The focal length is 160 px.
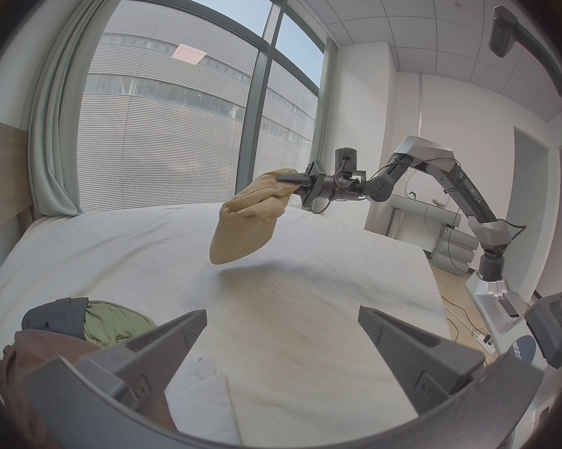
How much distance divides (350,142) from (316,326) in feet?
7.063

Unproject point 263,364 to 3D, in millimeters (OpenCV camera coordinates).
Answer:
(-25, 208, 192)

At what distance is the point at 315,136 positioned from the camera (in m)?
1.920

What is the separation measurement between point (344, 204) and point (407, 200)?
93.4 centimetres

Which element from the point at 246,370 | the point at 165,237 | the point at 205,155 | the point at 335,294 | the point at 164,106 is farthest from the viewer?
the point at 205,155

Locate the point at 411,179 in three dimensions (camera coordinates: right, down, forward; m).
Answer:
(1.877, -0.658, 1.931)

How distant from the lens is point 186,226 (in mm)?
652

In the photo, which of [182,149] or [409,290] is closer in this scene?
[409,290]

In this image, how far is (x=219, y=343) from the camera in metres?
0.212

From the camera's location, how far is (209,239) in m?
0.569

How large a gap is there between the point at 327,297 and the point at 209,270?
30.7 cm

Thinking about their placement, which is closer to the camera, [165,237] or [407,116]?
[165,237]

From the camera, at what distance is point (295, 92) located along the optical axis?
1620 millimetres

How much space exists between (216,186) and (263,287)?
1.228 meters

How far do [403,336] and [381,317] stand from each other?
22 mm

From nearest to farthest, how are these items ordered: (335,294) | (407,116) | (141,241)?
(335,294)
(141,241)
(407,116)

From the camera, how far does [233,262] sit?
455mm

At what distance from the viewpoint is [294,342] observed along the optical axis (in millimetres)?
239

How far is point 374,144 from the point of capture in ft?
5.548

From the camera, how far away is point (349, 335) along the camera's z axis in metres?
0.262

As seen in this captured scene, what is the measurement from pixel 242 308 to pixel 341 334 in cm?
20.1

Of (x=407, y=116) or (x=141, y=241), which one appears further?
(x=407, y=116)

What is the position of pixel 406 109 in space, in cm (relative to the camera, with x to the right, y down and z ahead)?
(191.6, -177.7, 179.1)
